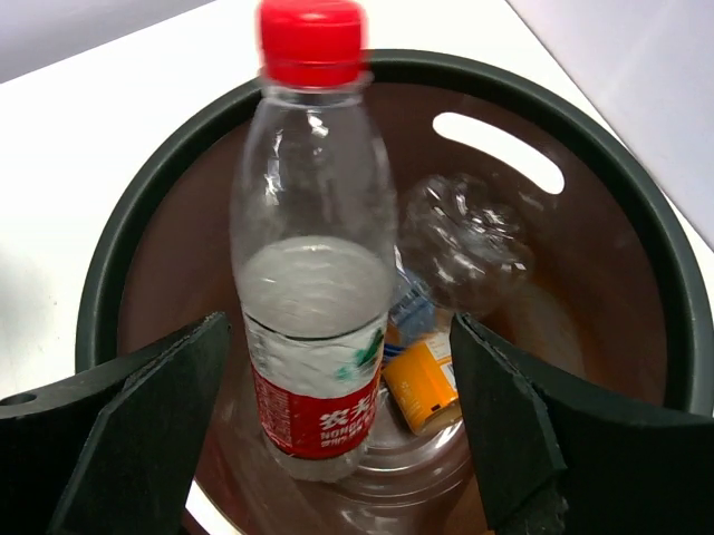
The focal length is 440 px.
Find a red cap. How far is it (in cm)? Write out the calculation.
Position in the image: (310, 38)
Endpoints: (261, 43), (362, 43)
Span in the image = 362 − 261 = 101 px
Real span ≈ 2.7 cm
Depth = focal length × real span / span in the image = 440 × 2.7 / 101 = 11.8 cm
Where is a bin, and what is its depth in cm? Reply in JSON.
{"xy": [616, 264], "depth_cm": 15.8}
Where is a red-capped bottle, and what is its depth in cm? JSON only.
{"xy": [314, 206], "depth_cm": 13.6}
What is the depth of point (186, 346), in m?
0.114
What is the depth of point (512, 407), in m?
0.091
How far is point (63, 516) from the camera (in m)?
0.071
